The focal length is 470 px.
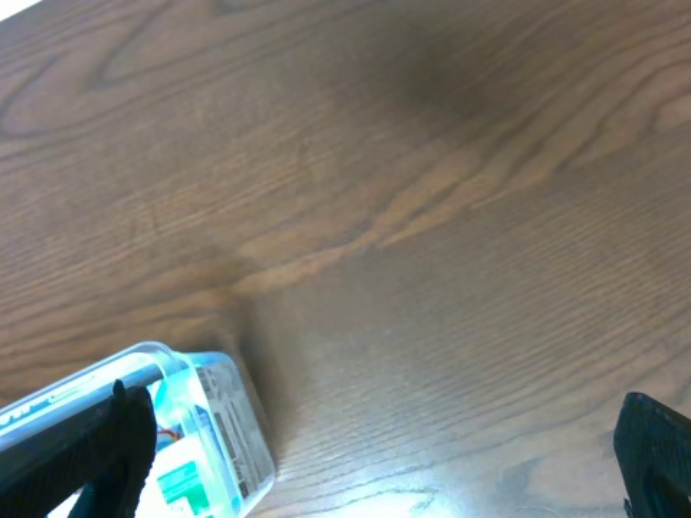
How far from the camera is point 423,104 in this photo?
14.36 inches

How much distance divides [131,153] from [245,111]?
0.358ft

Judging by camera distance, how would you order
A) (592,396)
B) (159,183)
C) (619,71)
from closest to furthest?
(592,396)
(619,71)
(159,183)

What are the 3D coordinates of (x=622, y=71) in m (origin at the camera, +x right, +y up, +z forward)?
(0.208, 0.141, 0.331)

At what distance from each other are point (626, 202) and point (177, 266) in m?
0.353

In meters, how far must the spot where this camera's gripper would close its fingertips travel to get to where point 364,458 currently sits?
0.274

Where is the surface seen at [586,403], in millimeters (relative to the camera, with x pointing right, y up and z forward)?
(168, -101, 311)

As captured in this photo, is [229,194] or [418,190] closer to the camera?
[418,190]

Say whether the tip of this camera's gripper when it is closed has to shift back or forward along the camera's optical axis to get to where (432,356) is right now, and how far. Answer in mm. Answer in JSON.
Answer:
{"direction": "forward", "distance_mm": 246}

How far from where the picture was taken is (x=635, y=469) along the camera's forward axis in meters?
0.085

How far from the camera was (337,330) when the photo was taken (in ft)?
1.181

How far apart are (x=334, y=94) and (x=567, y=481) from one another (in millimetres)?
339

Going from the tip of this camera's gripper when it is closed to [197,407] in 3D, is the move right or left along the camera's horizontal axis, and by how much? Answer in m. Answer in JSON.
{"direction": "left", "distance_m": 0.103}

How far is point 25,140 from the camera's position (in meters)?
0.451

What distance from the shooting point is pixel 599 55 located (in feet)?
1.104

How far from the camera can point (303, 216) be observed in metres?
0.378

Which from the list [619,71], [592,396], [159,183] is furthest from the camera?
[159,183]

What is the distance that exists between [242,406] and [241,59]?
287mm

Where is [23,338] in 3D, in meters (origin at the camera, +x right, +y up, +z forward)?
(-0.277, -0.069, 0.425)

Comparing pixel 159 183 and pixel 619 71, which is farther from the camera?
pixel 159 183

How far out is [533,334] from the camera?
32.5 centimetres

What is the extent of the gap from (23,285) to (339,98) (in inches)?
12.62

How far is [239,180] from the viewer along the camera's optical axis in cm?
39.4

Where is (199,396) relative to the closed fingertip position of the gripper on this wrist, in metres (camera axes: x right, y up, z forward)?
(-0.104, -0.056, 0.222)

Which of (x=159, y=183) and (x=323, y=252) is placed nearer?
(x=323, y=252)

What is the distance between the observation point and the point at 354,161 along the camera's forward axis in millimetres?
373
